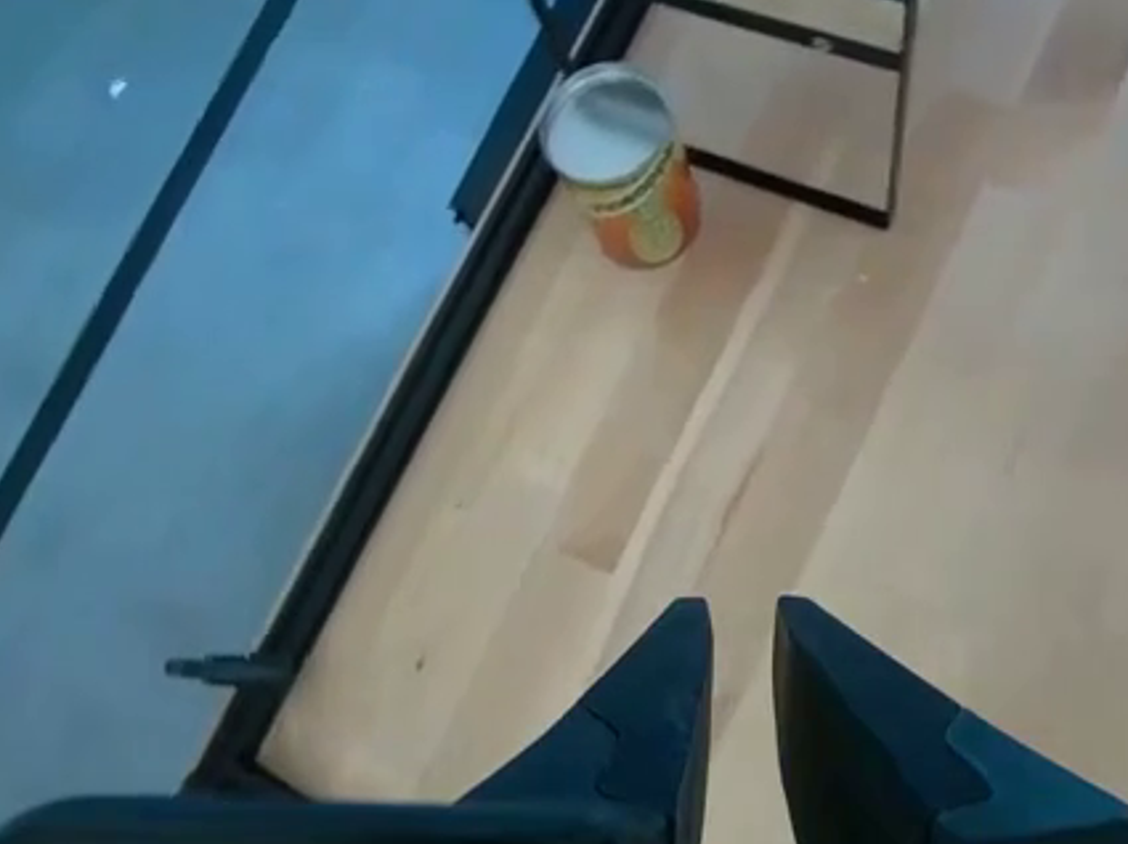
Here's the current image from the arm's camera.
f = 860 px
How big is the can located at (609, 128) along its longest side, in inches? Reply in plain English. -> In the real world, the longest dimension of the can located at (609, 128) is about 4.4 in.
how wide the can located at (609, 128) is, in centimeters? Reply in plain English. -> The width across the can located at (609, 128) works out to 5.7 cm.
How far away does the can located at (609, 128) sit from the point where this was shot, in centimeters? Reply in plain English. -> The can located at (609, 128) appears at a camera distance of 43.3 cm.
